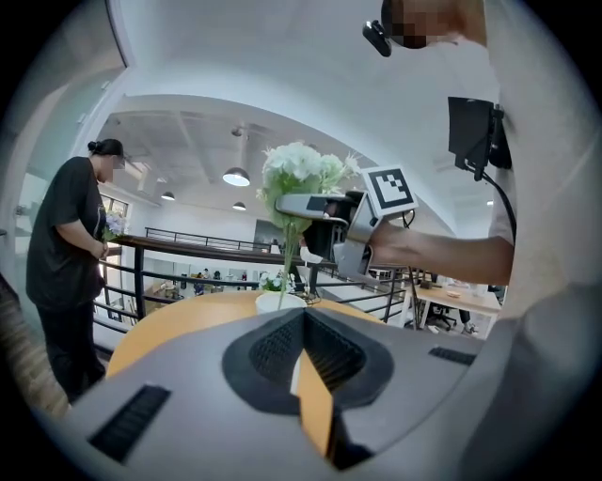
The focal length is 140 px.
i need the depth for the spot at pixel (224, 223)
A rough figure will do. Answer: 5.2 metres or so.
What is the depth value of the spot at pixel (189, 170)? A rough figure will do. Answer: I'd estimate 3.6 metres.
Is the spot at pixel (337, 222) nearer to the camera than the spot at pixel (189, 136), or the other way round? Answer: The spot at pixel (337, 222), by the look of it.
